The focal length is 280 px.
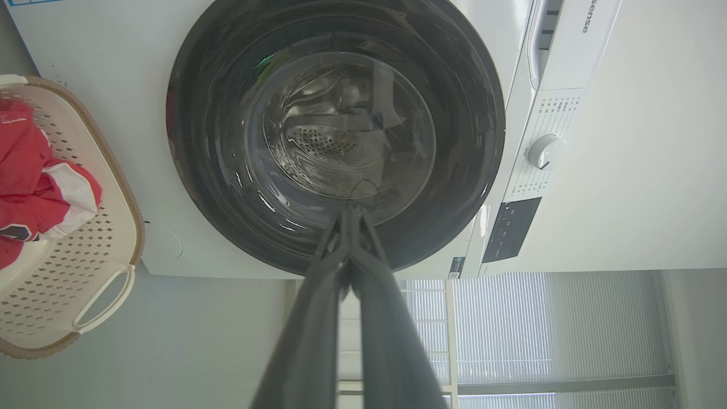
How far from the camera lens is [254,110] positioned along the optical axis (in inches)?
17.20

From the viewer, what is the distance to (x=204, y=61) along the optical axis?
1.152 feet

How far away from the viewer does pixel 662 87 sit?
0.414 metres

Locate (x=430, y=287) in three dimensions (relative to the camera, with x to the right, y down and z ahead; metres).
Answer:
(0.492, 0.637, 1.938)

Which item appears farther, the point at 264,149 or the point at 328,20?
the point at 264,149

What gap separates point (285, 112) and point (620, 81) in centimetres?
52.7

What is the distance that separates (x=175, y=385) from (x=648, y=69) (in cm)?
122.9

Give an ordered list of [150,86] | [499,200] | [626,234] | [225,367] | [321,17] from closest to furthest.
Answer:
[321,17]
[150,86]
[499,200]
[626,234]
[225,367]

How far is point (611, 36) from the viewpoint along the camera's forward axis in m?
0.373

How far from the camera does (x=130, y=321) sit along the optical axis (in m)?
0.603

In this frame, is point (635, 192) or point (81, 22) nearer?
point (81, 22)

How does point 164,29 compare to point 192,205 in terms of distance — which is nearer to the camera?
point 164,29

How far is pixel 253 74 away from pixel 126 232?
0.337m

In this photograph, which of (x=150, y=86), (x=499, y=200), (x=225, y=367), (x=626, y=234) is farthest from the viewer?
(x=225, y=367)

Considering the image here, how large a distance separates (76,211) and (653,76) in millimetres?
913

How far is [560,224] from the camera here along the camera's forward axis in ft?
1.856

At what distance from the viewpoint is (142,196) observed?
0.507m

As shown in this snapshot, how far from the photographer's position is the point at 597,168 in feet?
1.621

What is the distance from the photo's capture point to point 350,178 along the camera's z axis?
1.678 ft

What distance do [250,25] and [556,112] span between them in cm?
45.3

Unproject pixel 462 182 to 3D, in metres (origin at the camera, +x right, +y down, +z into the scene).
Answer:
(0.161, -0.023, 0.438)

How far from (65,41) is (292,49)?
0.326 metres

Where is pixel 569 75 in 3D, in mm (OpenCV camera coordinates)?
(306, -176, 394)
